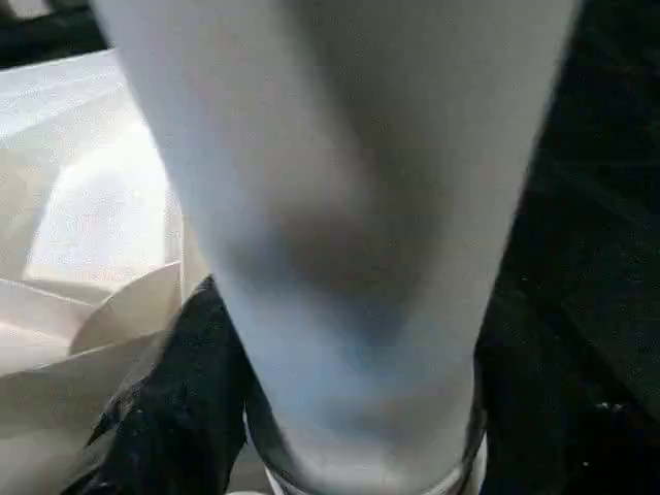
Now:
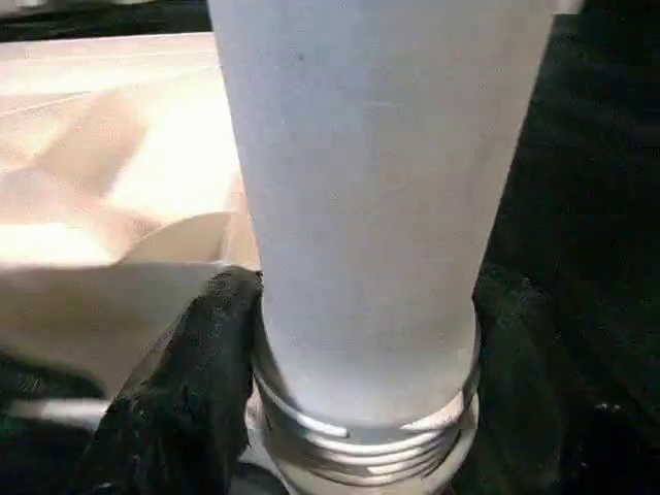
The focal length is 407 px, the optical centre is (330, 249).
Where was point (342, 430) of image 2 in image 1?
out of view
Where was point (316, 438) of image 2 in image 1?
out of view
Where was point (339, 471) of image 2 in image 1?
out of view
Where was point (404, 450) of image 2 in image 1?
out of view
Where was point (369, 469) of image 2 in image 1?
out of view
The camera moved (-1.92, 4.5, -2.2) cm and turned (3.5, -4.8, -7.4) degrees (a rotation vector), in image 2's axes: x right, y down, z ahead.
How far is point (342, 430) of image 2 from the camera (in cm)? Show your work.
Same point in image 1: out of view, so can't triangulate
Depth: about 7.7 cm
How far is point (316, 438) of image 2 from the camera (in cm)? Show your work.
Same point in image 1: out of view, so can't triangulate
Depth: about 8.0 cm
